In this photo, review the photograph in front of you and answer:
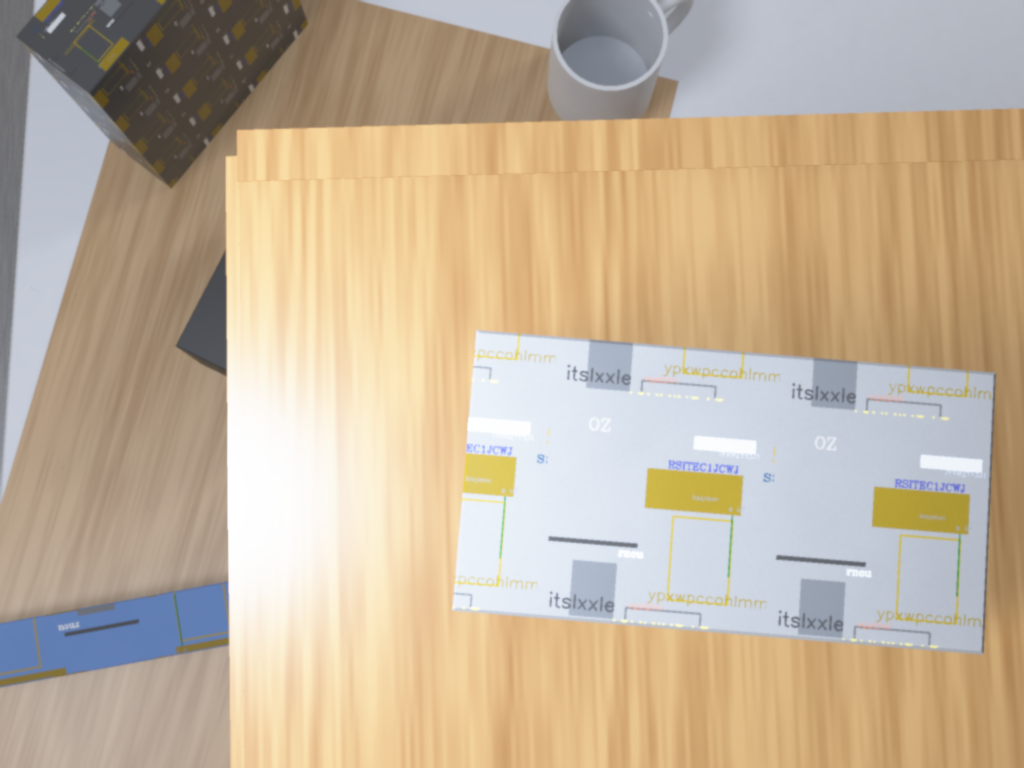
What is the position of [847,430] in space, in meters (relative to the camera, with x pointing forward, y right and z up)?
(0.383, 0.084, -0.012)

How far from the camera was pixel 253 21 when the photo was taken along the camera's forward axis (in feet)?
3.370

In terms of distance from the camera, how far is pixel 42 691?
1.062 meters

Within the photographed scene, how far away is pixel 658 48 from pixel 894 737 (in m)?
0.682

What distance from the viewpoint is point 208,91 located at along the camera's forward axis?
1042 millimetres

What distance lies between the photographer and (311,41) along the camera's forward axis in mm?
1120

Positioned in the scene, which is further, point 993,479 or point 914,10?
point 914,10

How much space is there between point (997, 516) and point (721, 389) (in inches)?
4.83

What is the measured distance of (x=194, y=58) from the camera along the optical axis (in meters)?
0.983

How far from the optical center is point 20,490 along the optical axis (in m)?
1.079

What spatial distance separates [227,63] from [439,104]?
6.30 inches

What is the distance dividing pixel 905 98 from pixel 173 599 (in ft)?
2.061

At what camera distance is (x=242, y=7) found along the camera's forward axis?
3.265ft

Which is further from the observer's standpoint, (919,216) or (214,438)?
(214,438)

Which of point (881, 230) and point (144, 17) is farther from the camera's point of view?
point (144, 17)

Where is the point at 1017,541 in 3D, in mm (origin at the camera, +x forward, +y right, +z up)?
(456, 150, -47)

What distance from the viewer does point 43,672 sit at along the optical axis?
1.023m
